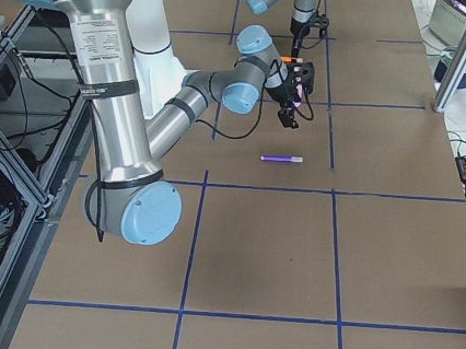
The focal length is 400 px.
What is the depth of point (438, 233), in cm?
115.5
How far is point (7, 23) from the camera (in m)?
1.805
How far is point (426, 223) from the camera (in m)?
1.178
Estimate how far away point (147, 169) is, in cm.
69.2
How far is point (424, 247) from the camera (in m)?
1.129
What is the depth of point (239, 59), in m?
0.931
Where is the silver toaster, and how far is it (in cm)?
(452, 9), 173.9 cm
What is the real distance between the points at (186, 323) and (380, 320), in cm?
48.7
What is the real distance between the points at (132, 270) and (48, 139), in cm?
162.0
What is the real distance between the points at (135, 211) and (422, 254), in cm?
81.3
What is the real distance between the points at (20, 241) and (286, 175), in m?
1.471
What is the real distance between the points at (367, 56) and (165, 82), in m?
0.821
